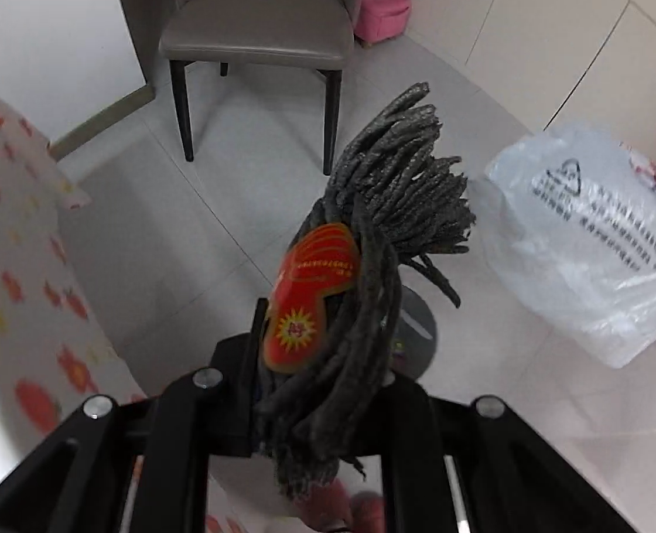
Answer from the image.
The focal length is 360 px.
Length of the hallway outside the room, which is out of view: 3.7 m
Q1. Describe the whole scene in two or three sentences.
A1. A black gripper is holding a bundle of dark grey, stringy strands with a red label, which looks like a mop head. Below it is a light grey tiled floor, with a grey chair on dark legs further back and a printed plastic bag on the right. Fabric with a red fruit pattern hangs on the left, and part of something pink shows near the top.

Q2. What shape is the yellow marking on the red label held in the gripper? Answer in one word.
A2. Sun

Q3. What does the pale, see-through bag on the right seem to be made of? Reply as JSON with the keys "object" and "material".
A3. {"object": "bag", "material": "plastic"}

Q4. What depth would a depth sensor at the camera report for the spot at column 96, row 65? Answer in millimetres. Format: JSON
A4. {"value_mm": 823}

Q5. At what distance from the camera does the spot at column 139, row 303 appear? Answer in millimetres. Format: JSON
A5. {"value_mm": 858}

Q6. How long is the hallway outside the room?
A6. The hallway outside the room is 3.7 m long.

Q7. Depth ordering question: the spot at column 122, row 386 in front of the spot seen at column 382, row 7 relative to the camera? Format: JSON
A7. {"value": true}

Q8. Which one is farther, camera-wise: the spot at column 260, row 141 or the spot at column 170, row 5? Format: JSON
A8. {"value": "spot at column 170, row 5"}

